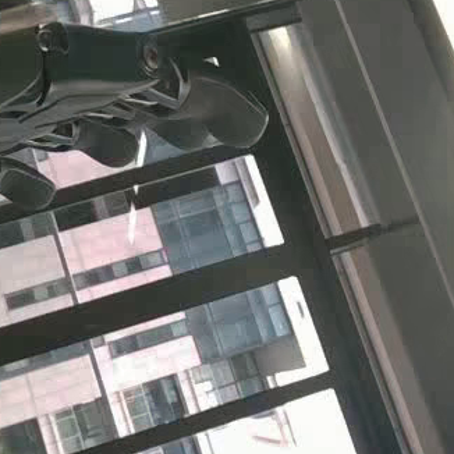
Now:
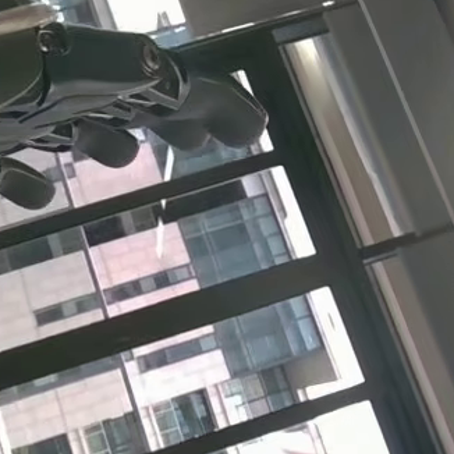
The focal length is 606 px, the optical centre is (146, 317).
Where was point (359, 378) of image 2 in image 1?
[325, 366]
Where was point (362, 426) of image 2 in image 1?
[327, 414]
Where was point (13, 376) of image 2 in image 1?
out of view
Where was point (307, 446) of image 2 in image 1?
[275, 432]
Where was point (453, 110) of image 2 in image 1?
[421, 103]
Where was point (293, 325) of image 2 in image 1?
[263, 312]
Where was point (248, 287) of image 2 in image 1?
[218, 275]
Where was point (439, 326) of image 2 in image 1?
[403, 316]
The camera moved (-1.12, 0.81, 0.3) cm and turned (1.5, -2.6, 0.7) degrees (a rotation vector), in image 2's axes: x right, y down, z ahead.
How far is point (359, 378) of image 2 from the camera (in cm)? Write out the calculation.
Same point in image 1: (325, 366)
Lens distortion: small
With the camera's turn undone = (325, 366) rotated by (-1.5, 2.6, -0.7) degrees = (357, 380)
Disparity in x = 357 - 359 = -2 px, too small to triangulate
Depth by eye: about 207.1 cm
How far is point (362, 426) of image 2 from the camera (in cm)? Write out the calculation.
Same point in image 1: (327, 414)
Lens distortion: small
With the camera's turn undone = (327, 414) rotated by (-1.5, 2.6, -0.7) degrees = (360, 429)
Disparity in y = 429 - 426 = 3 px, too small to triangulate
Depth by eye: about 208.6 cm
